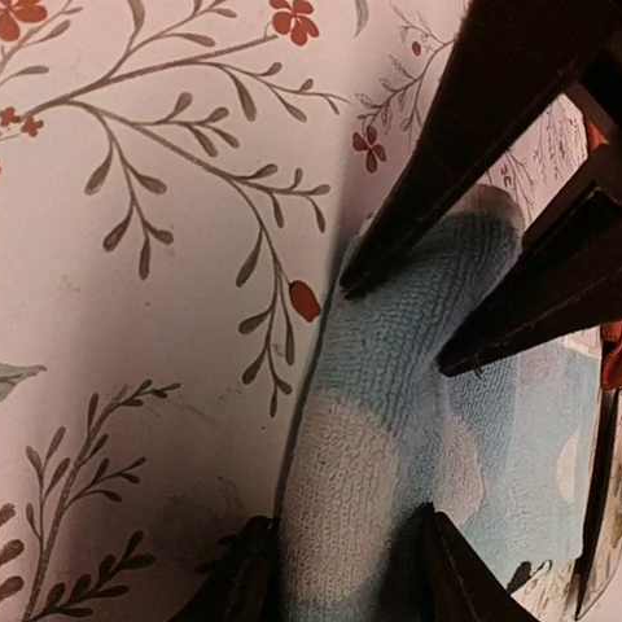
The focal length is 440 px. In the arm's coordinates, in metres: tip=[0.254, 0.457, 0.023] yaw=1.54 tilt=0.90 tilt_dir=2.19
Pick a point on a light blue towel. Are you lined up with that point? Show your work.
Light blue towel: at (395, 437)
Where the gripper would land if lowered vertically: (347, 533)
Error right in the picture ≈ 0.005 m
Error up in the picture ≈ 0.024 m
Picture right, in the arm's axes = (cos(yaw), sin(yaw)) = (cos(1.54), sin(1.54)) = (0.031, 1.000)
Picture up, in the arm's axes = (-sin(yaw), cos(yaw)) = (-1.000, 0.031)
Move = error right × picture right + error up × picture up = 0.005 × (0.031, 1.000) + 0.024 × (-1.000, 0.031) = (-0.024, 0.006) m
Goal = tip + move = (0.254, 0.457) + (-0.024, 0.006) = (0.230, 0.463) m
Length of the move = √((-0.024)² + 0.006²) = 0.025 m
Lined up (within 0.02 m)? 0.025 ≥ 0.02, so no
